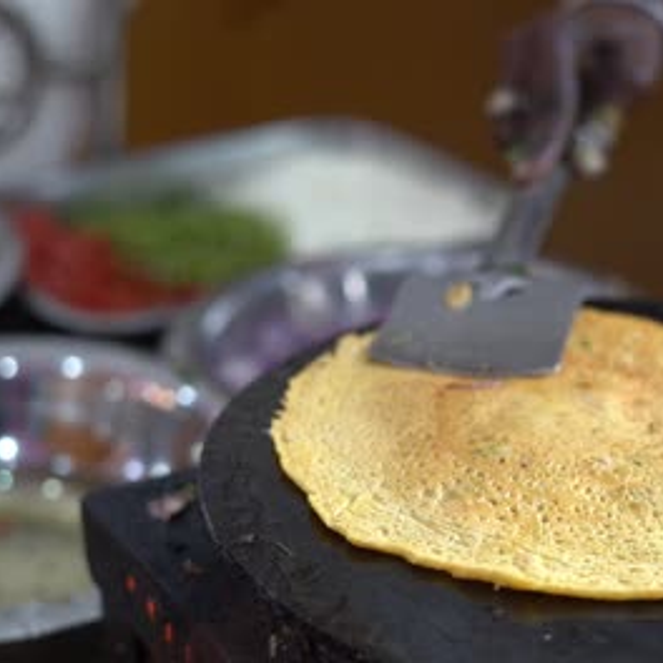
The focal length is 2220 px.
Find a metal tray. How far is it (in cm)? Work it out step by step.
Position in the image: (262, 164)
Edge pixels: (11, 194), (493, 179)
Span in pixels = sqrt((493 - 11)^2 + (194 - 179)^2) = 482 px
Real span ≈ 42.0 cm
Distance = focal length * real span / span in pixels = 2220 * 42.0 / 482 = 193.4 cm
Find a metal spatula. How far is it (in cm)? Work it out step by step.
Position in the image: (490, 302)
Edge pixels: (403, 365), (568, 177)
Span in pixels = sqrt((568 - 403)^2 + (365 - 177)^2) = 250 px
Real span ≈ 11.7 cm
Distance = focal length * real span / span in pixels = 2220 * 11.7 / 250 = 103.9 cm
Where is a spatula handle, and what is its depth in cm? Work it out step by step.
Position in the image: (526, 222)
Edge pixels: (495, 269), (561, 167)
Span in pixels = sqrt((561 - 495)^2 + (269 - 167)^2) = 121 px
Real span ≈ 6.2 cm
Distance = focal length * real span / span in pixels = 2220 * 6.2 / 121 = 113.8 cm
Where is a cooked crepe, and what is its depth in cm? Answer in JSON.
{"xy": [583, 465], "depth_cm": 95.0}
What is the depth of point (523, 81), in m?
1.245
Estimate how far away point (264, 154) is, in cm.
195.8
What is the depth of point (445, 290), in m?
1.055
